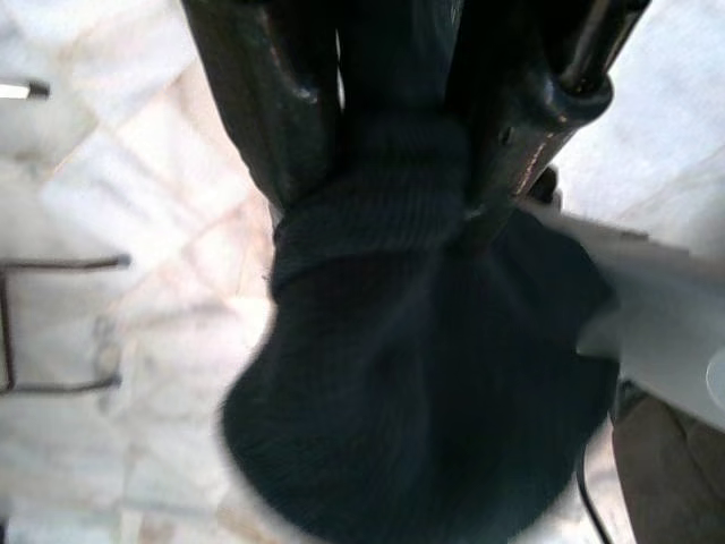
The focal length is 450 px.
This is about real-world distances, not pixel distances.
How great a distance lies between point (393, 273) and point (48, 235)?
1154 mm

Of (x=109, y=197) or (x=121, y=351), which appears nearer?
(x=109, y=197)

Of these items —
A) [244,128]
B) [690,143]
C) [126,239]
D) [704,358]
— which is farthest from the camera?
[126,239]

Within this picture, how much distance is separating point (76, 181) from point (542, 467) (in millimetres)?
1058

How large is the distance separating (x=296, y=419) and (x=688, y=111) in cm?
93.7

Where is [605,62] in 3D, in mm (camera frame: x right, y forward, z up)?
(33, 61, 29)

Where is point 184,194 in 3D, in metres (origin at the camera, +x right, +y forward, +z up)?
(-0.359, 0.906, 0.173)

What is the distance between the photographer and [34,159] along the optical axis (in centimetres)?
90.1

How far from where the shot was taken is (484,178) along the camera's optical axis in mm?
71

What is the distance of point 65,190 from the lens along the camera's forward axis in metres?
0.93

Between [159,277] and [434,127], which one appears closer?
[434,127]

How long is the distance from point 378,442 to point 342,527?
0.01 metres

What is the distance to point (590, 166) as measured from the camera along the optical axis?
31.91 inches

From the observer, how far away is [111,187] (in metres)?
0.91

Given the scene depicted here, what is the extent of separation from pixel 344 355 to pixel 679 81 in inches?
35.96

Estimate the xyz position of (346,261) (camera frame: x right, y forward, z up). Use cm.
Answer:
(-0.2, 6.4, 0.3)

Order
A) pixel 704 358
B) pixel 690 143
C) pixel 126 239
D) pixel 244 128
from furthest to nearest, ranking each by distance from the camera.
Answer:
pixel 126 239, pixel 690 143, pixel 704 358, pixel 244 128

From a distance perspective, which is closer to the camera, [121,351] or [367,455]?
[367,455]

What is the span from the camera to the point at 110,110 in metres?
0.84

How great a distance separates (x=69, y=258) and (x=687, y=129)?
124.9 cm

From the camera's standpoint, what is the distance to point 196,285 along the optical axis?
1010mm

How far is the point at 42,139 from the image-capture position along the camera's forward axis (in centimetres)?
88.0

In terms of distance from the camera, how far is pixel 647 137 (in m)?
0.78
